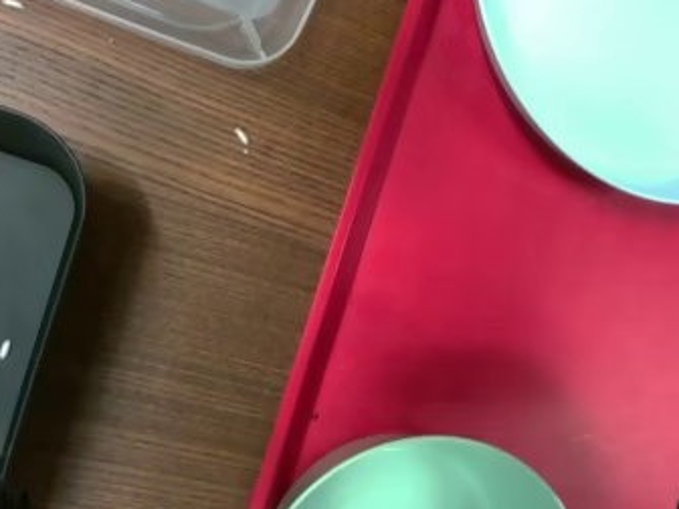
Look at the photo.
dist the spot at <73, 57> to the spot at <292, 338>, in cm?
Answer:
12.6
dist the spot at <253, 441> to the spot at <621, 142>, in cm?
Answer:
19.2
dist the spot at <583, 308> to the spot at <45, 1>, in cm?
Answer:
23.4
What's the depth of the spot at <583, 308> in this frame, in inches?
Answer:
10.7
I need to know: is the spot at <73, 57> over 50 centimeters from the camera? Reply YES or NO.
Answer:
NO
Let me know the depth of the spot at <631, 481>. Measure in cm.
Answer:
27.7
